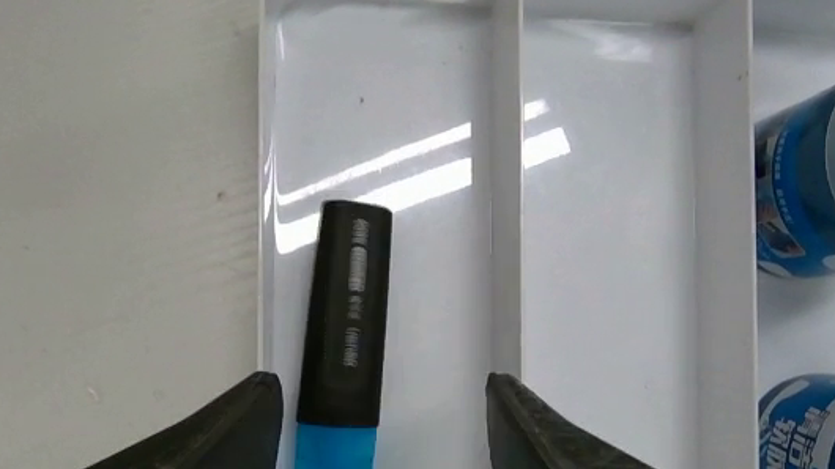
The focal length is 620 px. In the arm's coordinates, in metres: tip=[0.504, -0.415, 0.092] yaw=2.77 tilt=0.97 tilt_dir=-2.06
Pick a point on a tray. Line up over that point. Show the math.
Tray: at (506, 121)
Going straight down, the gripper lands at: (364, 380)
Gap right in the image ≈ 0.049 m
Gap up in the image ≈ 0.086 m
Image right, in the arm's axes = (cos(yaw), sin(yaw)) = (cos(2.77), sin(2.77)) = (-0.932, 0.363)
Image up, in the arm's axes = (-sin(yaw), cos(yaw)) = (-0.363, -0.932)
Move = gap right × image right + gap up × image up = 0.049 × (-0.932, 0.363) + 0.086 × (-0.363, -0.932) = (-0.077, -0.062) m
Target = tip + move = (0.504, -0.415) + (-0.077, -0.062) = (0.427, -0.477) m
Length of the move = √((-0.077)² + (-0.062)²) = 0.099 m
Already lined up (within 0.02 m)? 0.099 ≥ 0.02, so no
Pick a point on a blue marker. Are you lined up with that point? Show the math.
Blue marker: at (342, 339)
Going straight down, the gripper lands at: (364, 380)
Gap right in the image ≈ -0.006 m
Gap up in the image ≈ 0.013 m
Image right, in the arm's axes = (cos(yaw), sin(yaw)) = (cos(2.77), sin(2.77)) = (-0.932, 0.363)
Image up, in the arm's axes = (-sin(yaw), cos(yaw)) = (-0.363, -0.932)
Move = gap right × image right + gap up × image up = -0.006 × (-0.932, 0.363) + 0.013 × (-0.363, -0.932) = (0.001, -0.014) m
Target = tip + move = (0.504, -0.415) + (0.001, -0.014) = (0.505, -0.429) m
Length of the move = √(0.001² + (-0.014)²) = 0.014 m
Lined up (within 0.02 m)? 0.014 < 0.02, so yes
